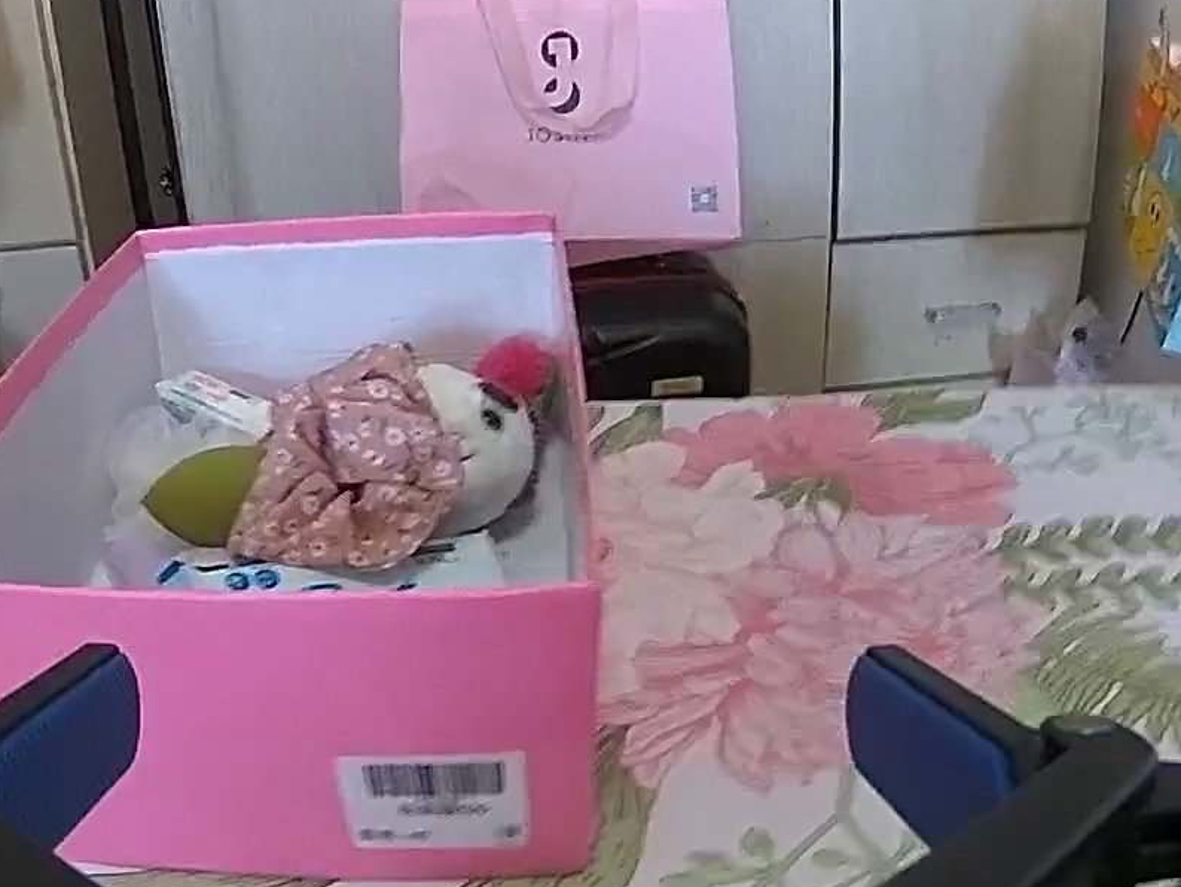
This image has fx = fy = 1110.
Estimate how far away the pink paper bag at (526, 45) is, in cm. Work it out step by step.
True span ≈ 30.7 cm
Opposite edges: (402, 47), (729, 43)
Span in the image = √((729 − 402)² + (47 − 43)²) = 327 px
Depth = focal length × true span ÷ span in the image = 1110 × 30.7 ÷ 327 = 104.2 cm
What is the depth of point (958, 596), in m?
0.408
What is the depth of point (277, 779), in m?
0.285
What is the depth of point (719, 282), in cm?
105.8
